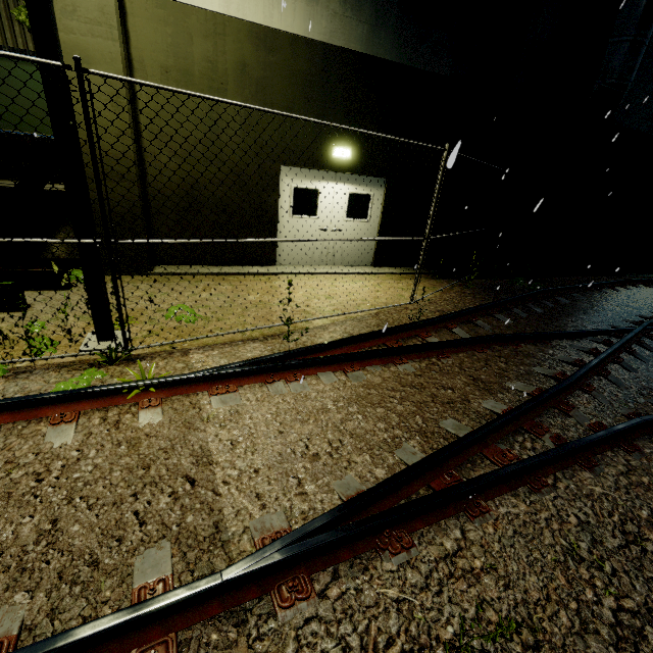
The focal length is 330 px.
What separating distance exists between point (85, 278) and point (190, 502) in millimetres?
3253

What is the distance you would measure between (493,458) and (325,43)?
8641mm

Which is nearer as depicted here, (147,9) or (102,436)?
(102,436)

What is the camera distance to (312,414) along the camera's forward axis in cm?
345

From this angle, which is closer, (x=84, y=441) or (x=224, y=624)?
(x=224, y=624)

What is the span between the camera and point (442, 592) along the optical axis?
2.06m

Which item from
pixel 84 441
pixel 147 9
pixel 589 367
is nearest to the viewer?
pixel 84 441

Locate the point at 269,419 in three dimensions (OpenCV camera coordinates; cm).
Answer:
(-57, 95, 331)

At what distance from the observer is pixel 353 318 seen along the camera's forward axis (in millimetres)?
6180

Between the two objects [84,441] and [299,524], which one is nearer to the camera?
[299,524]

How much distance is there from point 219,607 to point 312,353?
9.29 feet

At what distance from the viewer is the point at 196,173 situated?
7320 mm

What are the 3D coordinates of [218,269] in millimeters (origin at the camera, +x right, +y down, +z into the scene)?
(-2658, -1398, 8062)

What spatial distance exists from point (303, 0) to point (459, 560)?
952 centimetres

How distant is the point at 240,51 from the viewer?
6684 millimetres

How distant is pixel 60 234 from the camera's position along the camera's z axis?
22.7ft

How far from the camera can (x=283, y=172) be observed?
803 cm

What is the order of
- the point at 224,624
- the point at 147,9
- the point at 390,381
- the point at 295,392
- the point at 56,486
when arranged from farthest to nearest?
the point at 147,9 → the point at 390,381 → the point at 295,392 → the point at 56,486 → the point at 224,624

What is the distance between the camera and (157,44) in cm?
620

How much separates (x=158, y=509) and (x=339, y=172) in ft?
27.2

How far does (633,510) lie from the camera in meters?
2.81

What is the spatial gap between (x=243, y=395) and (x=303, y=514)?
5.04 feet

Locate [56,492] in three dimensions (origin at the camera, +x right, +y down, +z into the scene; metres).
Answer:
(-1.97, 1.21, 2.38)
